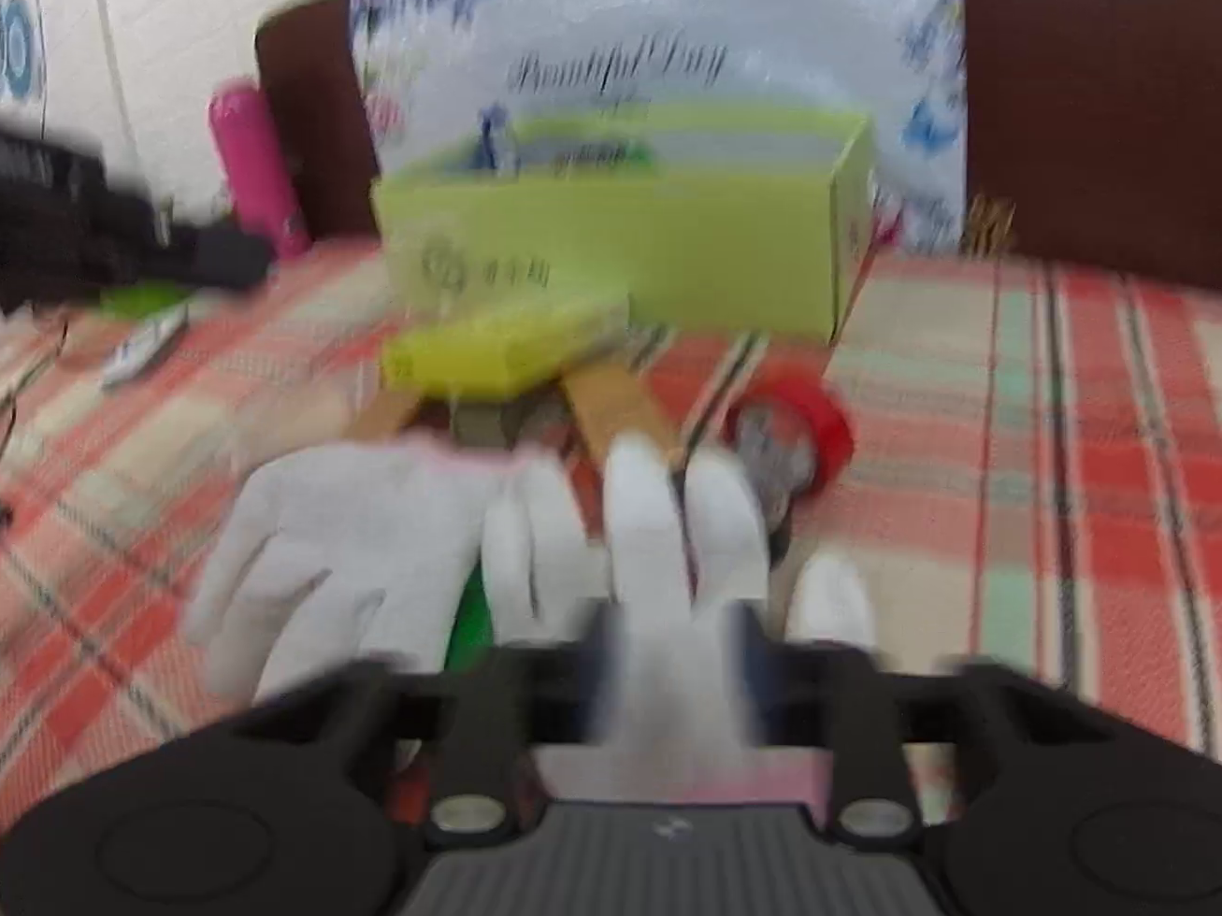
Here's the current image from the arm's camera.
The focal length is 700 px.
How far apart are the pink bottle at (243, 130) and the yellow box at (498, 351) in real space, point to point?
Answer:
19.7 in
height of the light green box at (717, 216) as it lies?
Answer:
3.6 in
